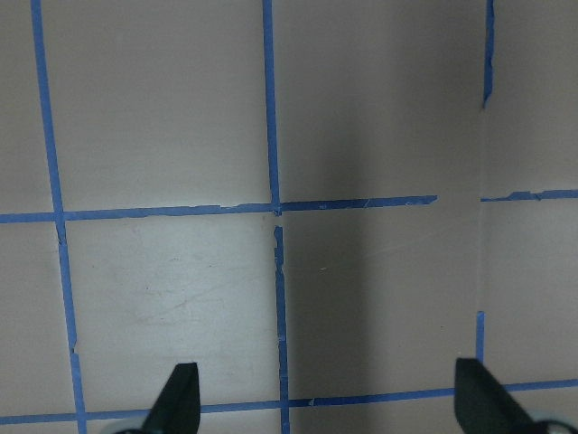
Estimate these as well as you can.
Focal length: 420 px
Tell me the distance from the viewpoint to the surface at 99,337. It's 484 mm away.
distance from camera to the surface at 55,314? About 478 mm from the camera.
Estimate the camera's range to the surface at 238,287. 487 mm.
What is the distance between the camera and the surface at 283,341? I'd estimate 498 mm.
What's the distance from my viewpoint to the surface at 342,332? About 501 mm.
